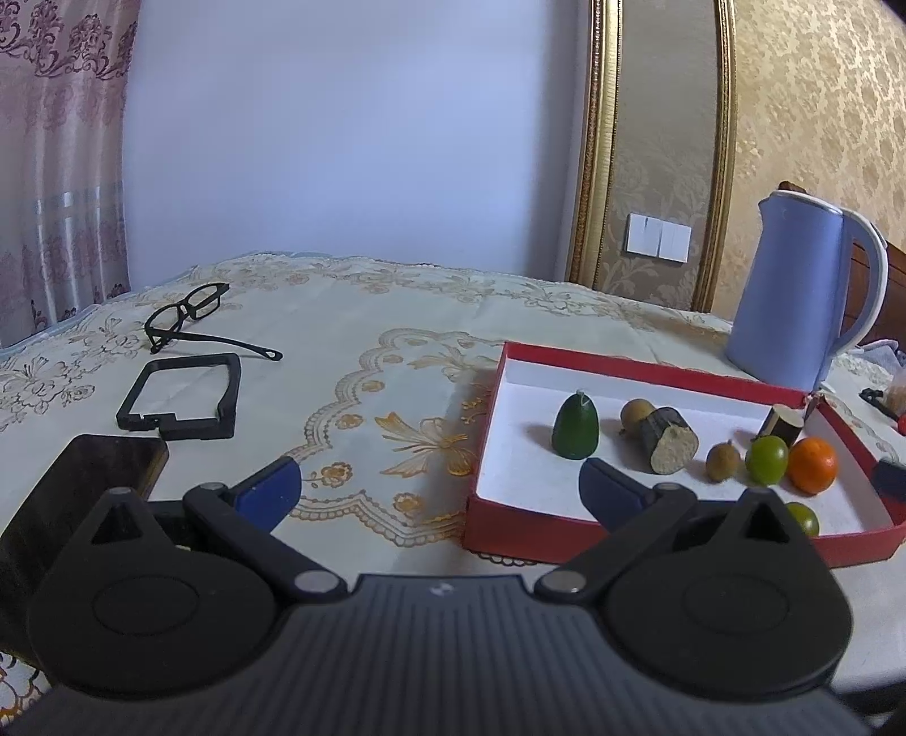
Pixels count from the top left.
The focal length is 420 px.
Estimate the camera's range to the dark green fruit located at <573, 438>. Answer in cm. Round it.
I'd estimate 25 centimeters.

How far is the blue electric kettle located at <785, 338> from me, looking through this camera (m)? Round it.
0.37 meters from the camera.

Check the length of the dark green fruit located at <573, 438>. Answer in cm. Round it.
It's about 4 centimeters long.

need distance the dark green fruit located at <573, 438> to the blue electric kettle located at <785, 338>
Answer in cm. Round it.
Looks like 35 centimeters.

